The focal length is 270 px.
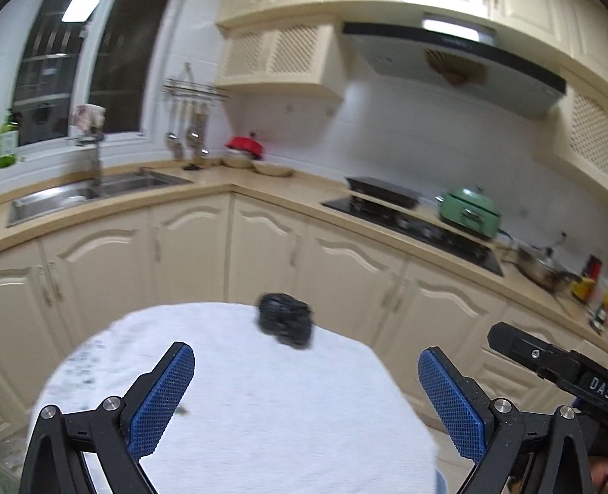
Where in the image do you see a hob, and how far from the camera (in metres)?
(412, 223), 1.075 metres

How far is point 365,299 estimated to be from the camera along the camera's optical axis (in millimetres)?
1083

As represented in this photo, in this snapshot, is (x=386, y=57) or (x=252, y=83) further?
(x=252, y=83)

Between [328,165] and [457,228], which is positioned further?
[328,165]

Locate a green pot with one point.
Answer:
[470,212]

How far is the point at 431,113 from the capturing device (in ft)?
4.195

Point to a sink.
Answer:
(88, 193)

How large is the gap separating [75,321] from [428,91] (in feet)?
6.379

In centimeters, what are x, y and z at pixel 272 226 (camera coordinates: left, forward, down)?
(13.8, 122.1, -9.3)

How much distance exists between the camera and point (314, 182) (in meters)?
1.618

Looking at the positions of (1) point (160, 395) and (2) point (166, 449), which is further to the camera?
(2) point (166, 449)

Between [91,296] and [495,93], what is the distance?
1.915 m

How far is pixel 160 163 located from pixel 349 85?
3.921ft

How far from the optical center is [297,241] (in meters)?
1.176

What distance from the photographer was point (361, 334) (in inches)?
44.48

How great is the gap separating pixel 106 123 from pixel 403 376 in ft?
6.451

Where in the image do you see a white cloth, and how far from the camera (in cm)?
(261, 422), 27.5 cm

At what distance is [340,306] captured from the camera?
1.151 metres

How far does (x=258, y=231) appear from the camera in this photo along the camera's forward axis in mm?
1263

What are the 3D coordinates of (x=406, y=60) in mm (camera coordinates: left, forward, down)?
(-484, 1048, -914)

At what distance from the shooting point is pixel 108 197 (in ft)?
2.539
